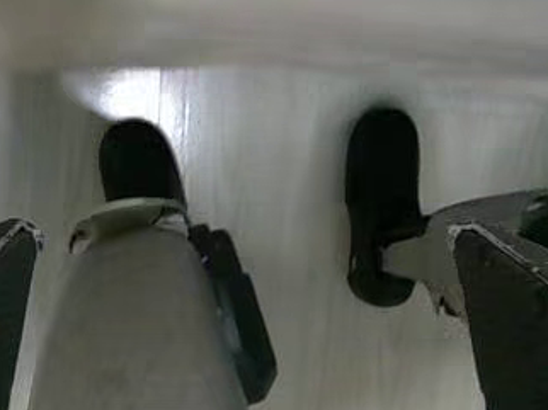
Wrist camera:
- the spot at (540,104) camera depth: 68.2 centimeters.
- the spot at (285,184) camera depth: 64.6 centimeters.
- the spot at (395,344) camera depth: 69.8 centimeters.
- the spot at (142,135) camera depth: 58.8 centimeters.
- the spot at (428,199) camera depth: 67.7 centimeters.
